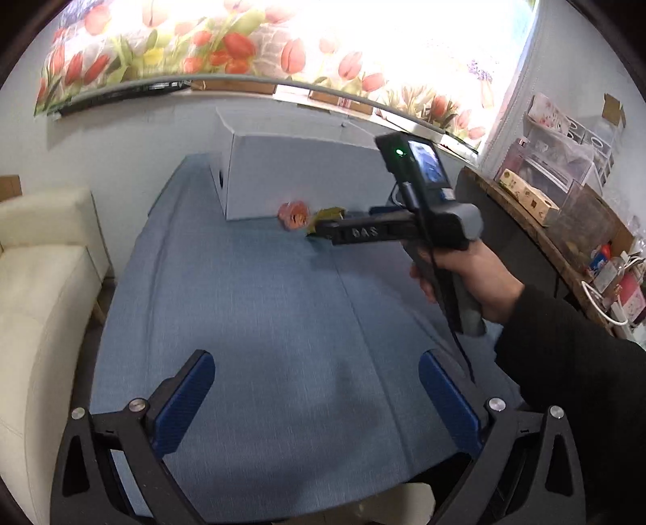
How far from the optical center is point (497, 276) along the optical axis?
174mm

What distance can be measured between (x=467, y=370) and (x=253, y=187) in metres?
0.34

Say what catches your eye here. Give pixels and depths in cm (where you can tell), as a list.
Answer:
- packet [329, 213]
- box [298, 177]: 31.2 cm
- cluttered wooden shelf [544, 218]
- blue-covered table [263, 315]: 22.5 cm
- cream sofa [36, 291]
- tub [294, 215]: 31.5 cm

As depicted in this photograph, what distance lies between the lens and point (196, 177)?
0.37 metres

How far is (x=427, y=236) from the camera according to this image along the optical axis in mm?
194

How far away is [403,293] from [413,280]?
0.124ft

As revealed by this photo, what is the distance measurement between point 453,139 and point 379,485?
95.0 centimetres

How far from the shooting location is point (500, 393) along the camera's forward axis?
0.22 metres

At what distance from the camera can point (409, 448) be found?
0.543 ft

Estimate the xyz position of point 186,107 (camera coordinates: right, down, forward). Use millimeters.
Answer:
(-326, -422, 438)

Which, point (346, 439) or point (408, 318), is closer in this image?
point (346, 439)

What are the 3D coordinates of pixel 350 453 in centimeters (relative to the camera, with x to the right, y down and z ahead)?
(2.4, 13.4, 15.5)

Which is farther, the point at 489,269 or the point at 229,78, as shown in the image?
the point at 229,78

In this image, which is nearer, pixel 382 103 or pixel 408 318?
pixel 408 318

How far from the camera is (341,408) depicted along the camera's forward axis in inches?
7.14

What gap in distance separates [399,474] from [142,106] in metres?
0.82

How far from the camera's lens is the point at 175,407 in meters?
0.07

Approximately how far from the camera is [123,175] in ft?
1.64
